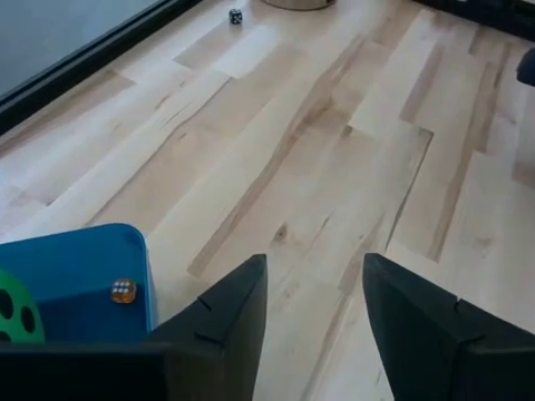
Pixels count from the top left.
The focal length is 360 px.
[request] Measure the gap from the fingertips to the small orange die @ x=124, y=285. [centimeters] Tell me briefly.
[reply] Around 19.3 centimetres to the small orange die @ x=124, y=285.
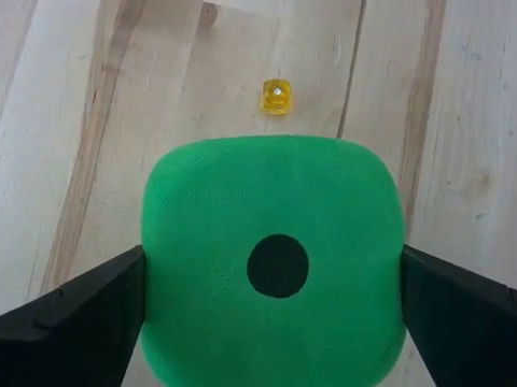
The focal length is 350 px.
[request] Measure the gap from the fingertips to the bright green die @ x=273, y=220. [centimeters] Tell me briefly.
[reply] Around 1.8 centimetres to the bright green die @ x=273, y=220.
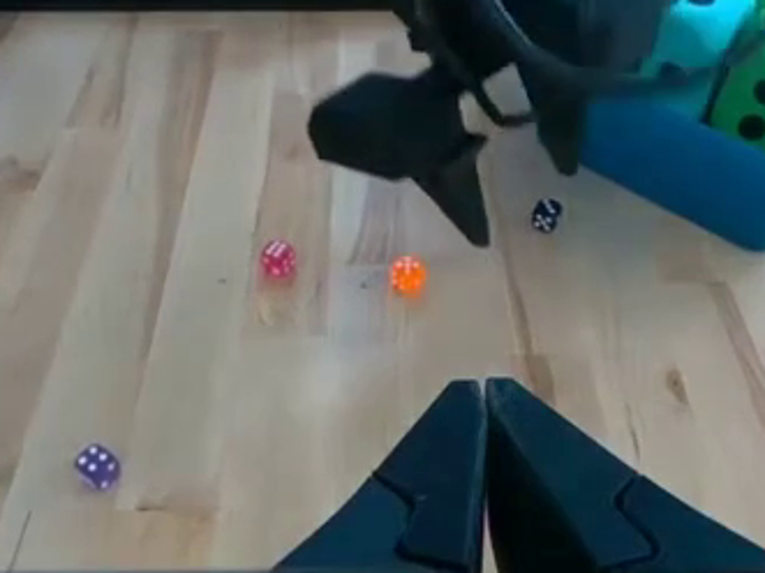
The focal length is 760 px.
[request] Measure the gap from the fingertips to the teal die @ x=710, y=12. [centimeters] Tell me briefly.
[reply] Around 41.6 centimetres to the teal die @ x=710, y=12.
